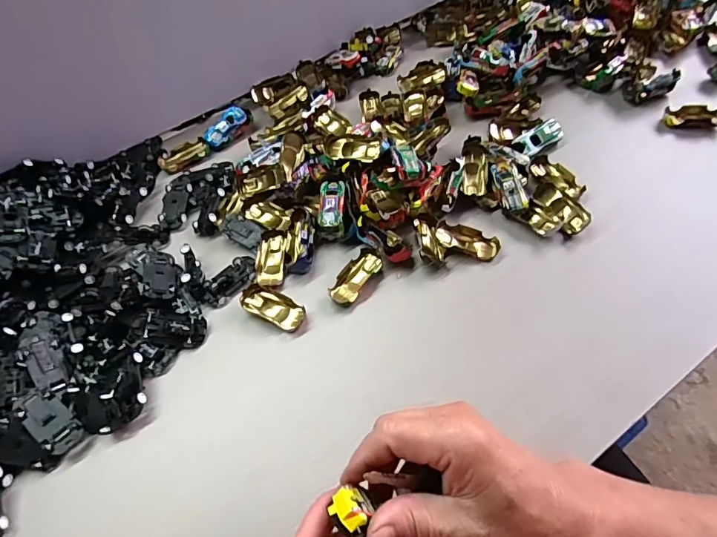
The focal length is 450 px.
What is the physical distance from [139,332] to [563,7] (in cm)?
66.2

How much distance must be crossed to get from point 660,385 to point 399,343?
212 millimetres

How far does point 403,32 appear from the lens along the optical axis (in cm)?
69.8

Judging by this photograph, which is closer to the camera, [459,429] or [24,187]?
[459,429]

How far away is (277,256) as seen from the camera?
476 millimetres

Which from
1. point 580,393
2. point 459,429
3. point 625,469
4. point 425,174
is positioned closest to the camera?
point 459,429

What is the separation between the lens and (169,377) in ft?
1.344

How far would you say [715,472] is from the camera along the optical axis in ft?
3.114

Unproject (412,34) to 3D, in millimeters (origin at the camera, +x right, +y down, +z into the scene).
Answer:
(83, -360, 693)

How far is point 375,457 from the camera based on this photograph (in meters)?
0.242

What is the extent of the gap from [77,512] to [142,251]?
23.8 centimetres

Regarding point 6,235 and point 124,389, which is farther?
point 6,235

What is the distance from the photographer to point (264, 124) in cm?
60.1

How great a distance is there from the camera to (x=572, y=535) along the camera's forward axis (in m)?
0.222

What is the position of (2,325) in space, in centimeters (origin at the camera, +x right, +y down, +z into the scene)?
(-32.5, 5.2, 41.2)

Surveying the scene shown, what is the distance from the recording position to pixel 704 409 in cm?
101.0

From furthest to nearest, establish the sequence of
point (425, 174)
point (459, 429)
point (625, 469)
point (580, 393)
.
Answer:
point (625, 469) → point (425, 174) → point (580, 393) → point (459, 429)

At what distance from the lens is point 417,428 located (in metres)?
0.236

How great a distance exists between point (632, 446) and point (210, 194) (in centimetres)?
103.3

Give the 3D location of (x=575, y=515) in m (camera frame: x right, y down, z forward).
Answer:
(0.109, 0.124, 0.226)

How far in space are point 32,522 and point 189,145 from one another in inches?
16.73

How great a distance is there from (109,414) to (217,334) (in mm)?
108

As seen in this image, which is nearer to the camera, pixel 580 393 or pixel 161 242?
pixel 580 393
